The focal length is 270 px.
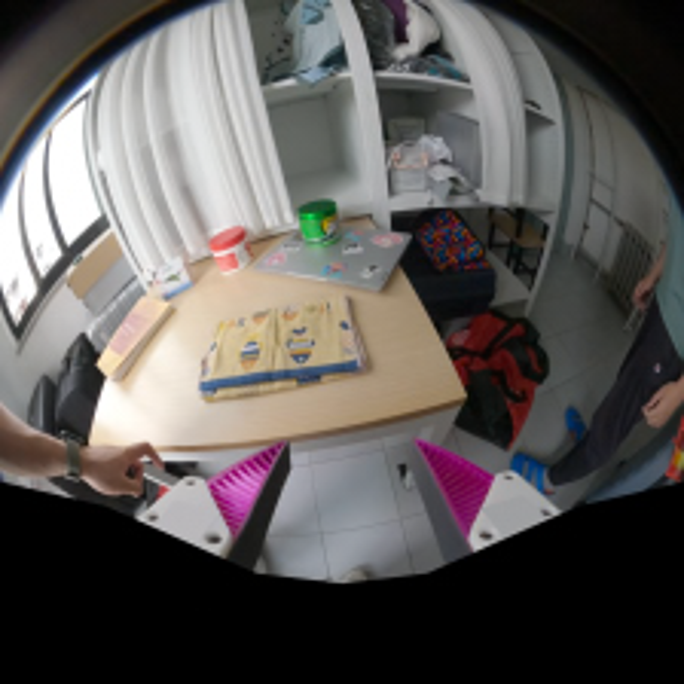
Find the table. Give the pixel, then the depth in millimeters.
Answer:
(184, 404), 363 millimeters

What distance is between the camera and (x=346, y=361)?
1.192 feet

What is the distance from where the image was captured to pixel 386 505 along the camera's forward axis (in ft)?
2.734

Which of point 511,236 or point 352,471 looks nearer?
point 352,471

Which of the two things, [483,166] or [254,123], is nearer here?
[254,123]

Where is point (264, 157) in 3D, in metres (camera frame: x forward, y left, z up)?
(0.492, 0.182, 0.428)

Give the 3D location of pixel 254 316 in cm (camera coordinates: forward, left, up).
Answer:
(46.1, 15.7, 4.5)

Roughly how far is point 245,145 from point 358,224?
0.368m

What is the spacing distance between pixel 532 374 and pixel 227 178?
1.358 meters

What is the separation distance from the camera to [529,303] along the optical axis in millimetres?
1118

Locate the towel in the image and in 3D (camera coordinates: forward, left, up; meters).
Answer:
[279,346], at (0.401, 0.096, -0.008)

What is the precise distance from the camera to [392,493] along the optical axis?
0.862m

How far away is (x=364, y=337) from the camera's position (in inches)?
15.86

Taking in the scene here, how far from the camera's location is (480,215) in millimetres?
1592

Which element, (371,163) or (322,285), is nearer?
(322,285)

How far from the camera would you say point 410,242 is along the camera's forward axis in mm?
1014

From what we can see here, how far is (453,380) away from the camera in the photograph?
1.081 feet

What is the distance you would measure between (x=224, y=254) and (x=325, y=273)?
262mm

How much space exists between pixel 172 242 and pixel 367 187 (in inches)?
23.87
